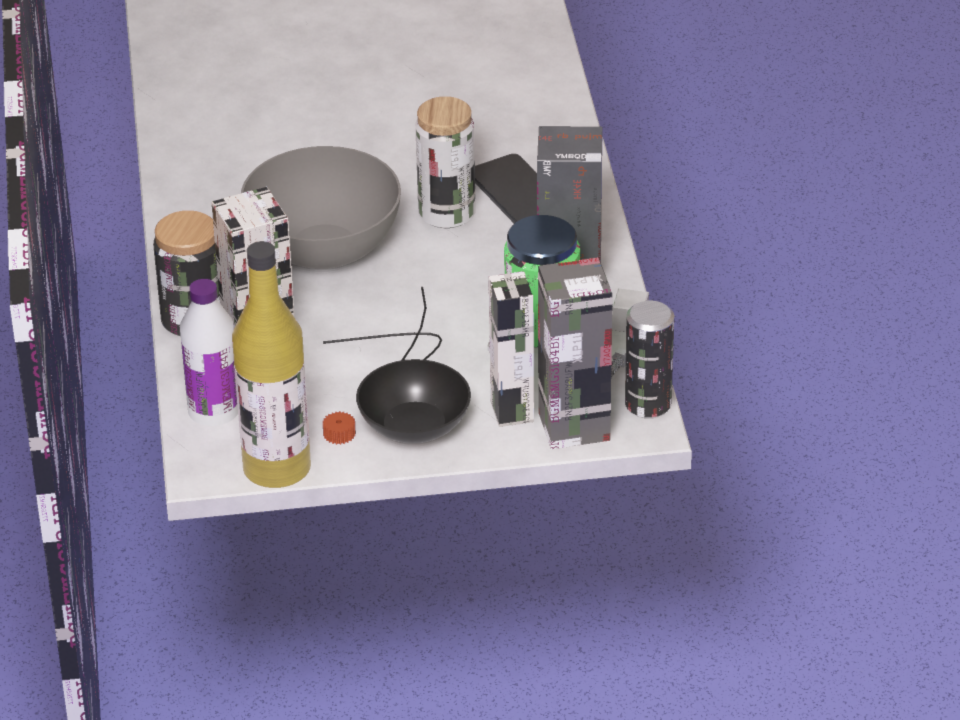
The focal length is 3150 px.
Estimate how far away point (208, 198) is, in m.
3.888
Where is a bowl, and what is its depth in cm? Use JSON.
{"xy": [413, 400], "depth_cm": 357.2}
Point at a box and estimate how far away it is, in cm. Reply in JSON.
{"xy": [511, 349], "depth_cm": 347.3}
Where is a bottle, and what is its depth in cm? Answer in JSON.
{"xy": [270, 380], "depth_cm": 337.0}
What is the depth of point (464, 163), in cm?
377.4
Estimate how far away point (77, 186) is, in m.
5.013
